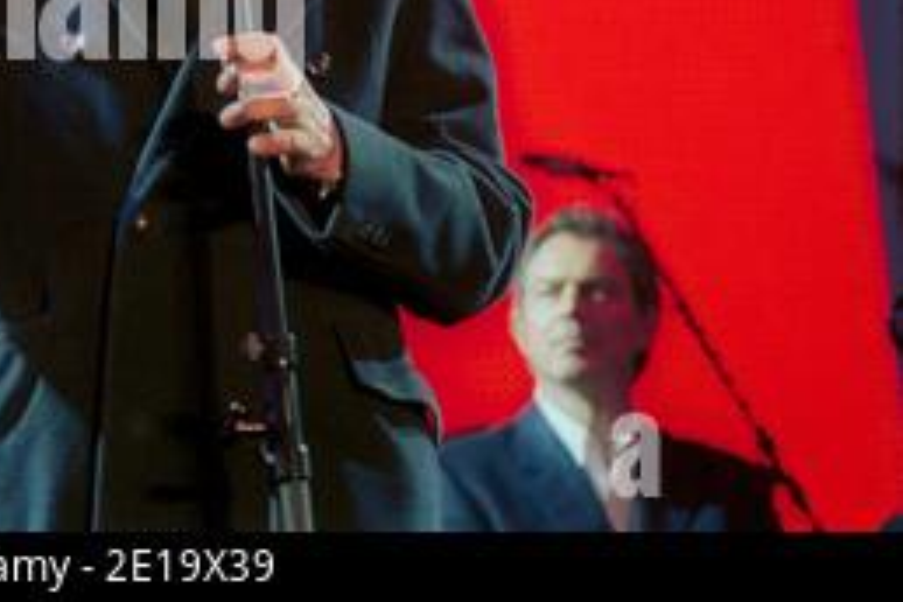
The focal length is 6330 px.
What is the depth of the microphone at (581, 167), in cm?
780.9
